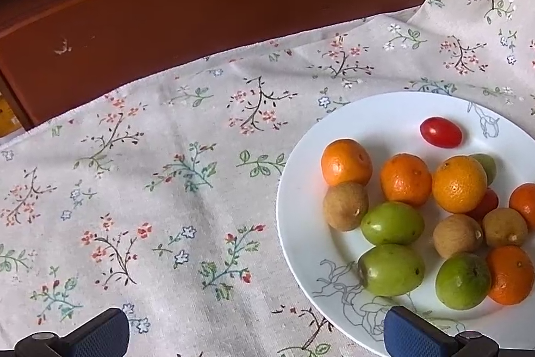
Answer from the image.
Q: Which has less clearance from the photo's bottom edge, the kiwi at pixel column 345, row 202 or the tomato at pixel column 439, row 131?
A: The kiwi
Q: To stop the tomato at pixel column 439, row 131 from being pushed sideways into the kiwi, which side of the tomato at pixel column 439, row 131 should a stopper go on, right or left, as the camera sees it?
A: Left
Q: Counting pixel columns from the left edge, does the kiwi sit in a lower-numbered column than the tomato at pixel column 439, row 131?
A: Yes
